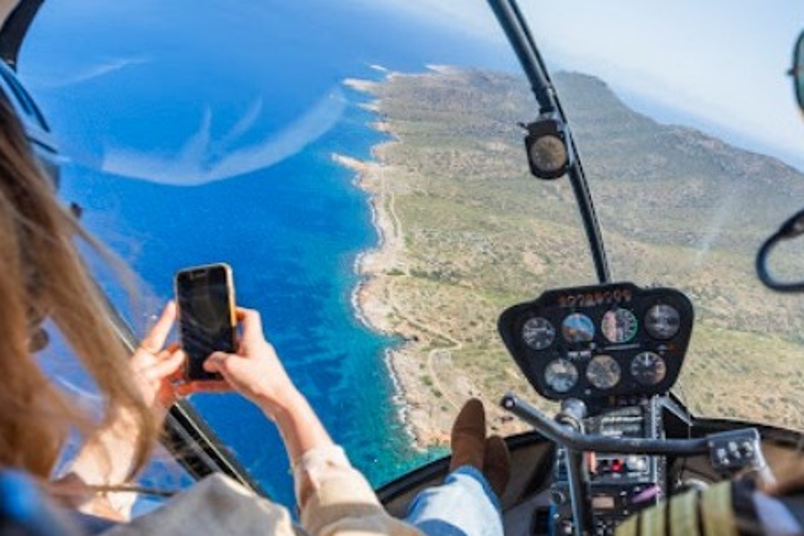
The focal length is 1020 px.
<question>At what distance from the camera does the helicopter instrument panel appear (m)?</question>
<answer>1.94 meters</answer>
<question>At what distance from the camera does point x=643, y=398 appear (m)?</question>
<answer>1.98 meters</answer>
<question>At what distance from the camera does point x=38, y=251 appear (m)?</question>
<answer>0.84 meters</answer>
